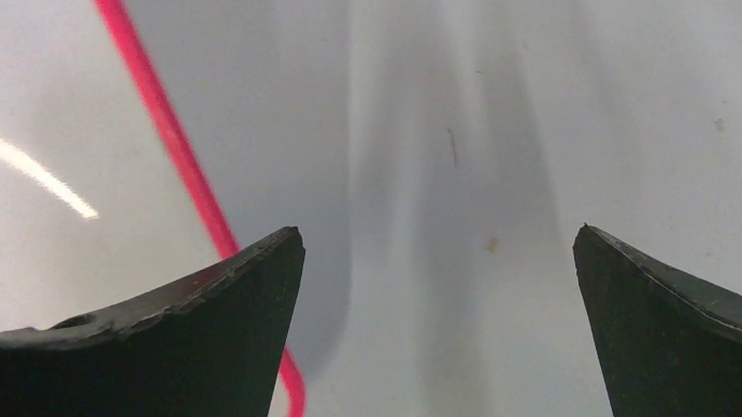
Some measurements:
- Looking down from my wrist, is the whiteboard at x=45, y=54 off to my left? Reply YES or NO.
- YES
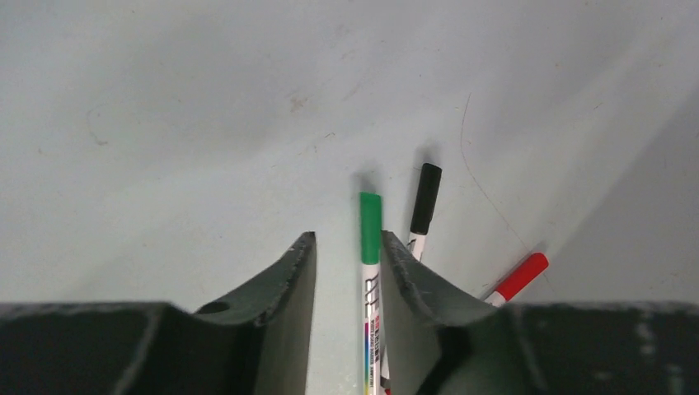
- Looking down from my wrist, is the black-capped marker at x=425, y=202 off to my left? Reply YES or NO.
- NO
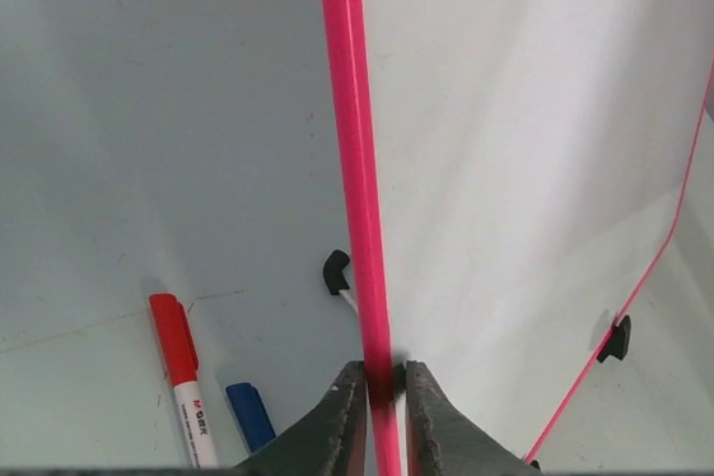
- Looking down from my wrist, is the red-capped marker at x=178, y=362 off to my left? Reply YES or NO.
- YES
